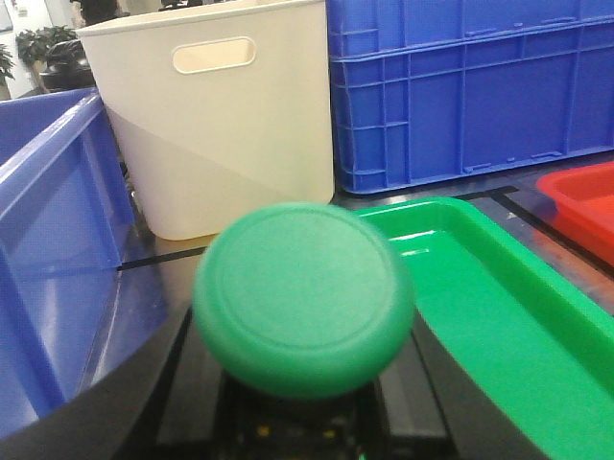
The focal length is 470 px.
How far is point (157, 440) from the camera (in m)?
0.073
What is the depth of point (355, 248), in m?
0.083
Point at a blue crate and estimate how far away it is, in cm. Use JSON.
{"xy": [434, 114], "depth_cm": 54.6}
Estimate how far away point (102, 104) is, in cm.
47.9
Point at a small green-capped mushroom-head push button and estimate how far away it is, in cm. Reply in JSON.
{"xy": [303, 294], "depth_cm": 7.6}
